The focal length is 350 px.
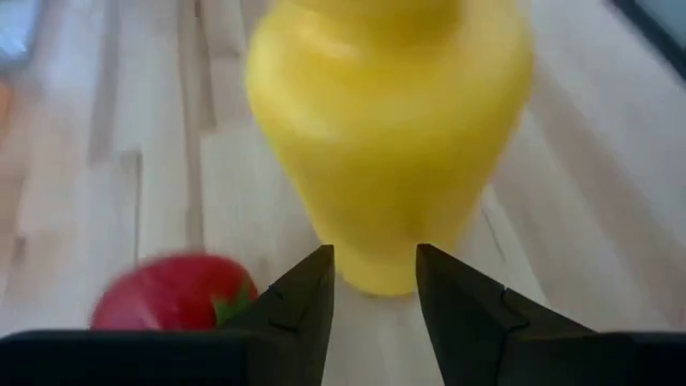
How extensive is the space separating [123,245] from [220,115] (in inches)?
4.35

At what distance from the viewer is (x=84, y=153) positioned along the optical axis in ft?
0.847

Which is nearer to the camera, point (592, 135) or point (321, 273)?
point (321, 273)

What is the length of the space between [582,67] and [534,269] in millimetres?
152

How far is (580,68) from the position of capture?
236 millimetres

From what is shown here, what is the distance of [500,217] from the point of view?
198 mm

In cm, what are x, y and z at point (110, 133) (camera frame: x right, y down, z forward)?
(-18.0, -4.8, 26.4)

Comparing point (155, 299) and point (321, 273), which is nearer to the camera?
point (321, 273)

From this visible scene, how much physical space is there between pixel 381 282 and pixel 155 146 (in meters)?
0.193

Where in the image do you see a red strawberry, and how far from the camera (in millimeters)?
(172, 295), 142 millimeters

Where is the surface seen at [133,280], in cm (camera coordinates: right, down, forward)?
(-9.1, 3.6, 14.8)

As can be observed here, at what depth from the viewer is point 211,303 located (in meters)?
0.144

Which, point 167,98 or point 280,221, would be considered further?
point 167,98

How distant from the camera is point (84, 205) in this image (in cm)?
23.7

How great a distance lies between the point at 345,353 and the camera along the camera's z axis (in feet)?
0.580

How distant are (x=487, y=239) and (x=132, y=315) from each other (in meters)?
0.175

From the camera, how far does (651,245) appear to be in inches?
7.12

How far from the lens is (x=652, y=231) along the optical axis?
7.23 inches
